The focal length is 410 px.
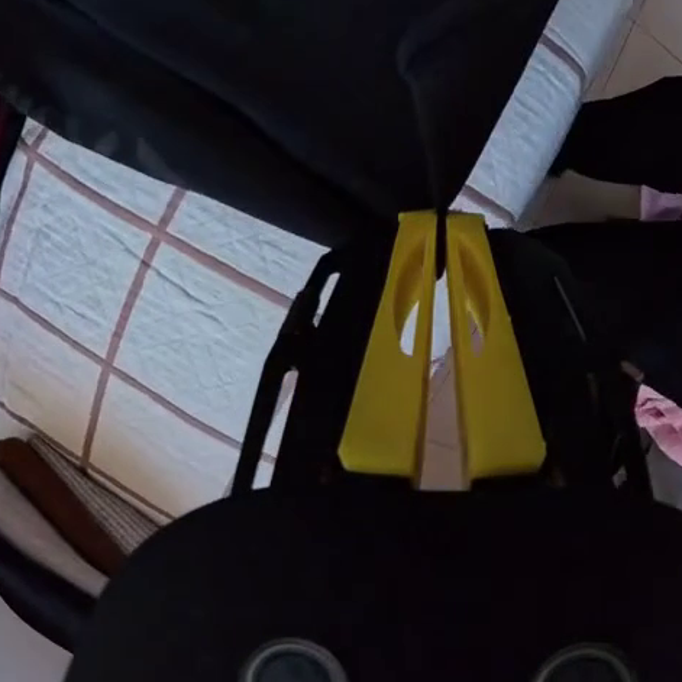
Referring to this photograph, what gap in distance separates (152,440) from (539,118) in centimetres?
51.0

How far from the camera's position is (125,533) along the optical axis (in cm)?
45.7

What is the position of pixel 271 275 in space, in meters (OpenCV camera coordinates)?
(-0.062, -0.055, 0.359)

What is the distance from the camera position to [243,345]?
0.39m

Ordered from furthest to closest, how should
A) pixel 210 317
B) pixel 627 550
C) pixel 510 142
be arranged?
pixel 210 317, pixel 510 142, pixel 627 550

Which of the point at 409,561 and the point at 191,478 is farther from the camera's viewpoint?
the point at 191,478

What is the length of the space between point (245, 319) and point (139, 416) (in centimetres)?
18.0

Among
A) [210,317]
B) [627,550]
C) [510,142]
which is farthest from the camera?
[210,317]

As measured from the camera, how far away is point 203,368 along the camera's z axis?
406 mm

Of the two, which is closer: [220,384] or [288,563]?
[288,563]

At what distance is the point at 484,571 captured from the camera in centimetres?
5.0

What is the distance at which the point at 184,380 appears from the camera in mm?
413

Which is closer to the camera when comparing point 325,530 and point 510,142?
point 325,530

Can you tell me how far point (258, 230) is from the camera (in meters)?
0.34

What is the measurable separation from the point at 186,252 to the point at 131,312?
9.1 centimetres

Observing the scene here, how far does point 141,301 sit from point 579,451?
1.326 ft

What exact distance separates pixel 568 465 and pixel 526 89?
1.054 feet

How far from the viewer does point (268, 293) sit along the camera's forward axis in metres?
0.37

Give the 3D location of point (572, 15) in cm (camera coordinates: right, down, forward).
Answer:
(19.6, -27.6, 23.4)

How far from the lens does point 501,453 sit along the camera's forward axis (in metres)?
0.07

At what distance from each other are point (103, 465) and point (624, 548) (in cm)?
55.6

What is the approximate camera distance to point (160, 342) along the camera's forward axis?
0.40m

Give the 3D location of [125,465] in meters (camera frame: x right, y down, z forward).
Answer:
(-0.260, 0.161, 0.467)
